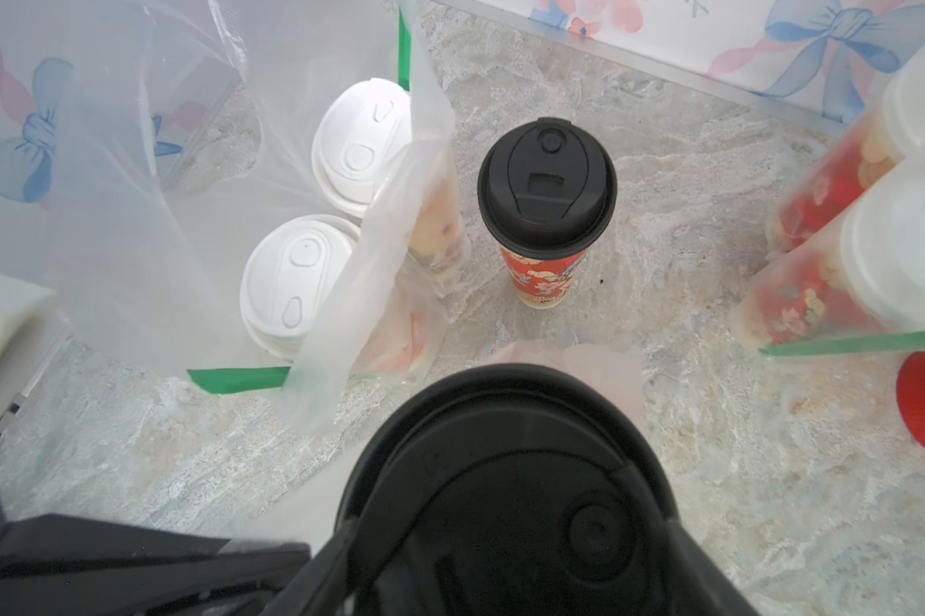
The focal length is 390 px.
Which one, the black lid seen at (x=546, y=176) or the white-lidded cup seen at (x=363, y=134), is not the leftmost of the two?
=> the black lid
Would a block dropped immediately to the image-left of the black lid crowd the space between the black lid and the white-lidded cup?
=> yes
